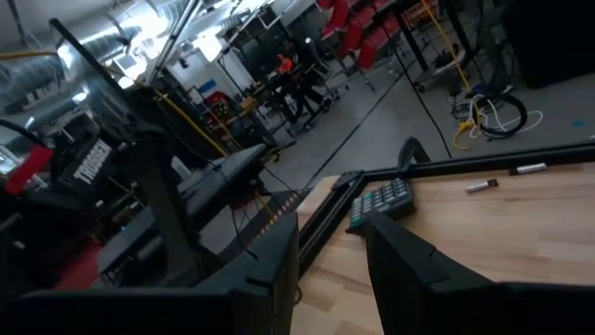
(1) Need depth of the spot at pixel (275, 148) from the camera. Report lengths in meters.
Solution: 4.585 meters
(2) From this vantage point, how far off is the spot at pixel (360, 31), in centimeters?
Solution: 390.2 centimeters
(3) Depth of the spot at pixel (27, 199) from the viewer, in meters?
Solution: 0.262 meters
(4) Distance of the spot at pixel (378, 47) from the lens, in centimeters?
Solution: 395.1 centimeters
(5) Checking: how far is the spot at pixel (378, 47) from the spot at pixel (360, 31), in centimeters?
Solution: 32.4 centimeters
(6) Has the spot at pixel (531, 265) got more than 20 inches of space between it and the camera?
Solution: no
